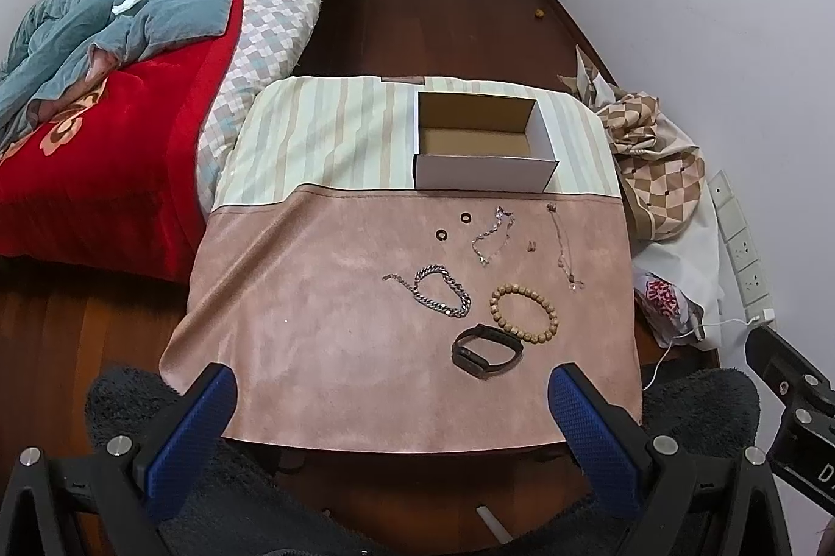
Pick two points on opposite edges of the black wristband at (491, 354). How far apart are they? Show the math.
Actual size ≈ 6.8 cm
Edges: (457, 335), (511, 365)
Apparent size = √((511 − 457)² + (365 − 335)²) = 62 px
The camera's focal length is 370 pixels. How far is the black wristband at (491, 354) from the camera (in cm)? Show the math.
Distance = focal length × actual size ÷ apparent size = 370 × 6.8 ÷ 62 = 40.6 cm
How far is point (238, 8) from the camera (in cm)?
67.2
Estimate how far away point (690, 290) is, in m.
0.652
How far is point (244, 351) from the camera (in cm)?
39.6
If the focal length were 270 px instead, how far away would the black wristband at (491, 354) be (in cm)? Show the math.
Distance = focal length × actual size ÷ apparent size = 270 × 6.8 ÷ 62 = 29.6 cm
